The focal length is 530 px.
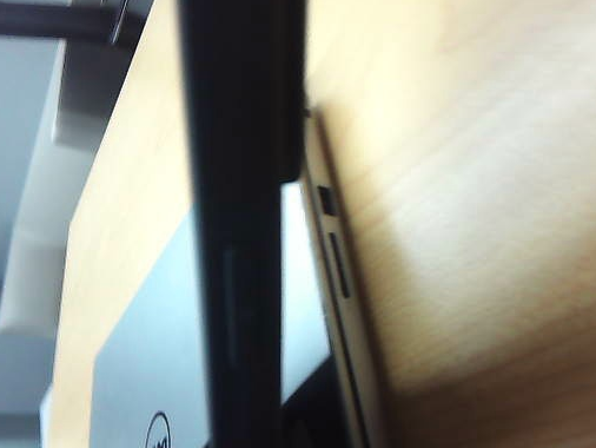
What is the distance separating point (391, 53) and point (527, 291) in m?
0.097

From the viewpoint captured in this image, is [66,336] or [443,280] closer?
[443,280]

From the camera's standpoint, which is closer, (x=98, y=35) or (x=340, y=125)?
(x=340, y=125)

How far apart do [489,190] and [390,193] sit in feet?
0.130

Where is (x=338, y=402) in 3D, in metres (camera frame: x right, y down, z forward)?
(0.011, 0.050, 0.149)

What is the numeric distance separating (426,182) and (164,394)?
0.176 meters

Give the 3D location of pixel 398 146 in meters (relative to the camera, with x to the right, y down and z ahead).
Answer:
(0.032, -0.025, 0.172)

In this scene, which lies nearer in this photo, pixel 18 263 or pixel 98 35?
pixel 98 35

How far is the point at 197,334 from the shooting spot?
24.0 cm

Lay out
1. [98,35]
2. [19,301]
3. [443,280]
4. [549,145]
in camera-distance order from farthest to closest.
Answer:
[19,301]
[98,35]
[443,280]
[549,145]

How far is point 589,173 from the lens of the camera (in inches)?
4.49

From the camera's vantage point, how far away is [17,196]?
3.054 m

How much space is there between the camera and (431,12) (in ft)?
0.551

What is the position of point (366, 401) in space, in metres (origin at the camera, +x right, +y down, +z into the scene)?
(0.020, 0.052, 0.155)

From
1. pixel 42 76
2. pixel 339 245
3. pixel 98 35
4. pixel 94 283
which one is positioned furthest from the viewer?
pixel 42 76

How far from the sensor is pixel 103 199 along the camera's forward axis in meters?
0.612

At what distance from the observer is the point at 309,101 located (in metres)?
0.230

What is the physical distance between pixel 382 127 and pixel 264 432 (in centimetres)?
12.9

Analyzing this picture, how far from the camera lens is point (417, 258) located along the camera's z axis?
156mm

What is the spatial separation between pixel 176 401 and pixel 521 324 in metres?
0.175

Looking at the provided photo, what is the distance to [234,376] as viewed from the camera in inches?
2.68

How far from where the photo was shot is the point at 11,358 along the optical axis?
3577 millimetres

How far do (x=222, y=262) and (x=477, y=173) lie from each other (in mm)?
100
